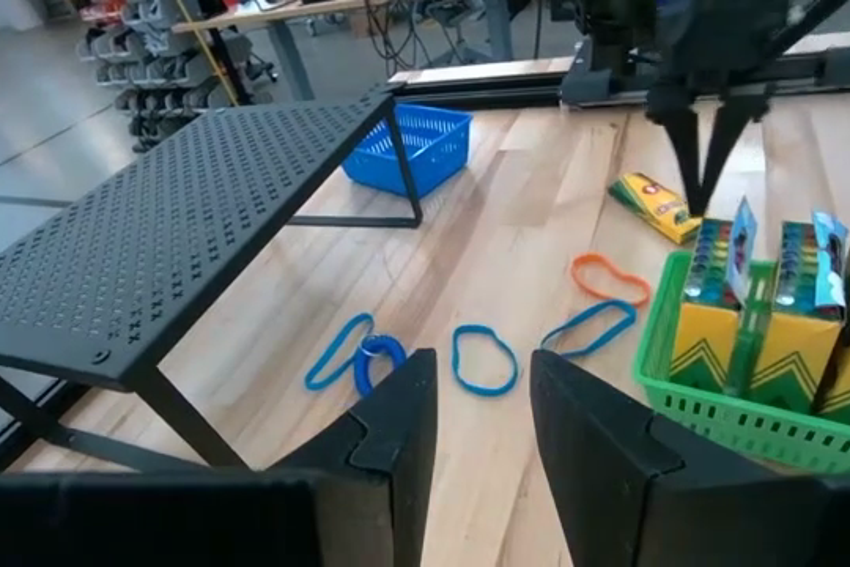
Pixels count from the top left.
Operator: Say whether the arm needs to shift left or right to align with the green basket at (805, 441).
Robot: right
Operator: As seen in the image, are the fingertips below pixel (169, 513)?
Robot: no
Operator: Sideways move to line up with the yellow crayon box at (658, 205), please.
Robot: right: 17.8 centimetres
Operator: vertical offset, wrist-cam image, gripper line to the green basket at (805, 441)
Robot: down: 9.6 centimetres
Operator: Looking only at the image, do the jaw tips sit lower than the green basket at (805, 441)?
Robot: no
